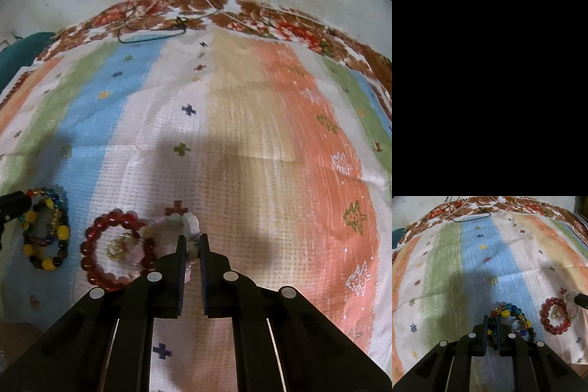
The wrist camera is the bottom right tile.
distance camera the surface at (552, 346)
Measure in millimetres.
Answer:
115
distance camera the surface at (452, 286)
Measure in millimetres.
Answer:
173
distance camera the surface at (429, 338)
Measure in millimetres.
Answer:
128
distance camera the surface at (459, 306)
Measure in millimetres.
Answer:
155
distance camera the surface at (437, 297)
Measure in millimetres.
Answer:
163
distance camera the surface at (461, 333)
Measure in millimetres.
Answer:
136
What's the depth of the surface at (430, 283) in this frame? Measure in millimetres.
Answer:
179
